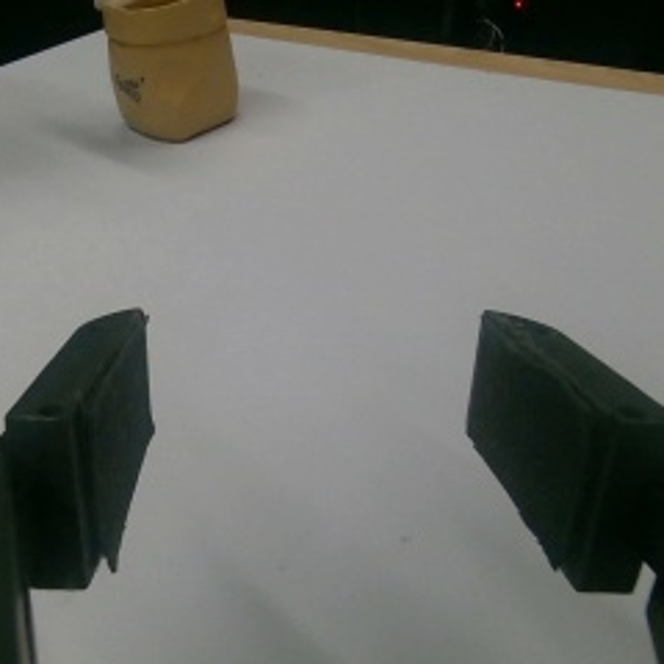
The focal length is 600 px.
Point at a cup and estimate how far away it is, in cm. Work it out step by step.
Location: (170, 70)
Edges: (112, 76), (232, 56)
Size in pixels = √((232 - 112)² + (76 - 56)²) = 122 px
True size ≈ 7.4 cm
Depth = focal length · true size / size in pixels = 600 · 7.4 / 122 = 36.4 cm
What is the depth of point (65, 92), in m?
0.48
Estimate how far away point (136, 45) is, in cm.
33.9
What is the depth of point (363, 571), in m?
0.15
